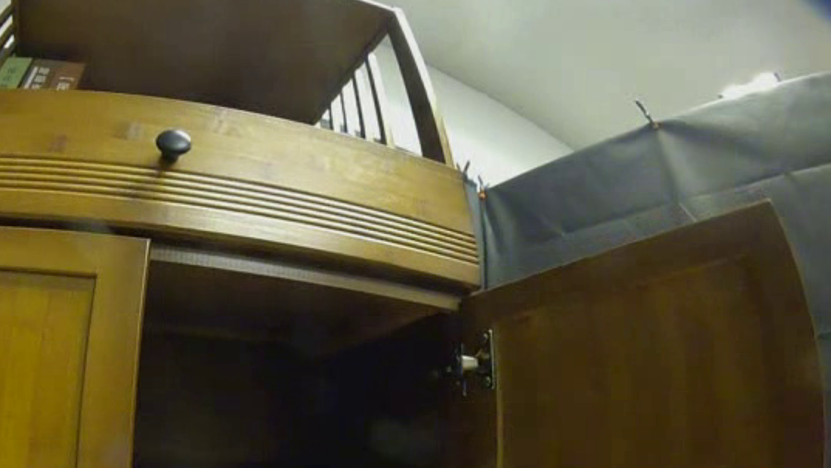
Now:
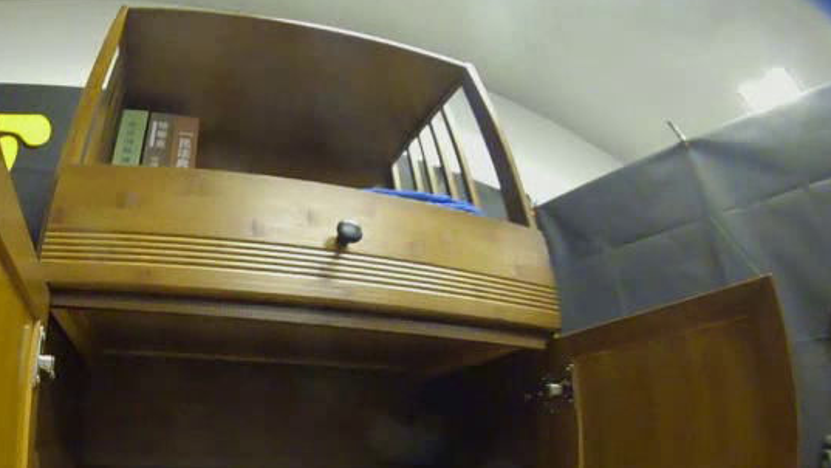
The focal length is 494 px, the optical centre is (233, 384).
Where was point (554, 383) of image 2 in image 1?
[468, 356]
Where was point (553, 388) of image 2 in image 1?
[466, 362]
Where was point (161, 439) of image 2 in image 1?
hidden
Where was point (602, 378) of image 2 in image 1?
[532, 348]
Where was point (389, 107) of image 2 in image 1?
[306, 57]
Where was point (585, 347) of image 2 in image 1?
[509, 306]
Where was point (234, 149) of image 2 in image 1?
hidden
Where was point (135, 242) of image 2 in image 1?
out of view
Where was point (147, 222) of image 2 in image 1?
out of view
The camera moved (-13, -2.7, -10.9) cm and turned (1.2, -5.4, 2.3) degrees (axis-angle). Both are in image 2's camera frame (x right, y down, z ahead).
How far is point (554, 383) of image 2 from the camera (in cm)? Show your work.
Match in image 1: (468, 356)
Lens distortion: too large to triangulate
Depth ≈ 47.7 cm
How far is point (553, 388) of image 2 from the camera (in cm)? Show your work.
Match in image 1: (466, 362)
Lens distortion: too large to triangulate
Depth ≈ 47.7 cm
